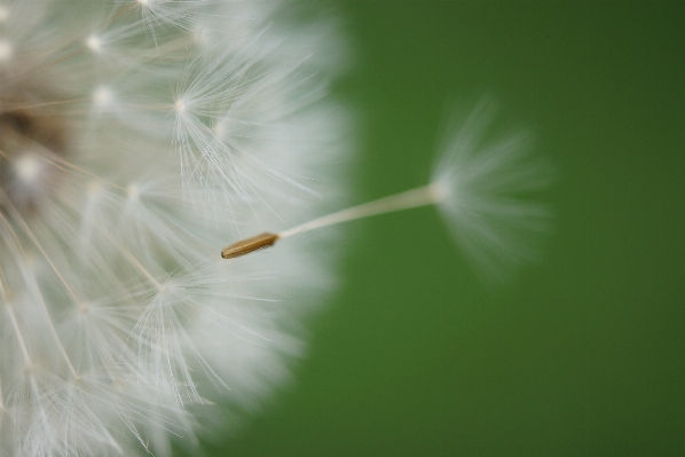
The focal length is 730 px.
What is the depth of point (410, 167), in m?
0.04
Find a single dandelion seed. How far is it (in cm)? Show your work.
Position in the image: (464, 201)
Edges: (221, 251), (549, 182)
Size in the image = sqrt((549 - 221)**2 + (251 - 182)**2) = 335 px
Real size ~ 1.7 cm
Distance = focal length * real size / size in the image = 730 * 1.7 / 335 = 3.7 cm
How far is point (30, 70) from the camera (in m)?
0.03
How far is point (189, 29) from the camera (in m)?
0.03
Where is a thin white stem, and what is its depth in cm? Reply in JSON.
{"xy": [375, 209], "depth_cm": 3.4}
